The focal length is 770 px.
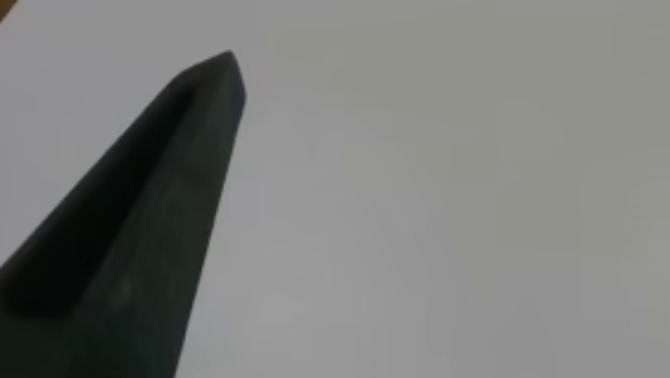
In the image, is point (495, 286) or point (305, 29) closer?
point (495, 286)

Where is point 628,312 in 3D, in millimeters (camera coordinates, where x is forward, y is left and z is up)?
(247, -97, -42)

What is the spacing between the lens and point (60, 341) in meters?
0.084

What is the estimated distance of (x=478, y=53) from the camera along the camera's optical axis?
0.346 m

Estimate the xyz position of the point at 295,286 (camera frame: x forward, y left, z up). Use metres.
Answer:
(0.277, 0.012, -0.033)

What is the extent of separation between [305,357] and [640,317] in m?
0.110

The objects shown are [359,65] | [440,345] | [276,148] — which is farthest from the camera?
[359,65]

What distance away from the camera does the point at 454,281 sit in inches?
10.53

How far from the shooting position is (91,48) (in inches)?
15.23

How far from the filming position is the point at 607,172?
288 millimetres

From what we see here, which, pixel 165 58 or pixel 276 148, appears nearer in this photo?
pixel 276 148

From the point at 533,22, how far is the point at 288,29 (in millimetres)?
119

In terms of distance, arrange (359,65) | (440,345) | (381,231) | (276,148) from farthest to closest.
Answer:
(359,65), (276,148), (381,231), (440,345)

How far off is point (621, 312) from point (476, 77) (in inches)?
5.16

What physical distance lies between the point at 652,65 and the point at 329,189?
15.4 cm

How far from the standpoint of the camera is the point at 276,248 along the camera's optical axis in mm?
289

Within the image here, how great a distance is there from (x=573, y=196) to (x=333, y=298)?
0.316ft

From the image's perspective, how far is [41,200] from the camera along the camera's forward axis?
12.72 inches

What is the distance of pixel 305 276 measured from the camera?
0.915 ft

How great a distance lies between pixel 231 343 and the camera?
0.267 m

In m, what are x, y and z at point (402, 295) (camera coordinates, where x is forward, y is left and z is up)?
(0.267, -0.024, -0.036)

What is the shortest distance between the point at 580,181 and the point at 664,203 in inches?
1.27
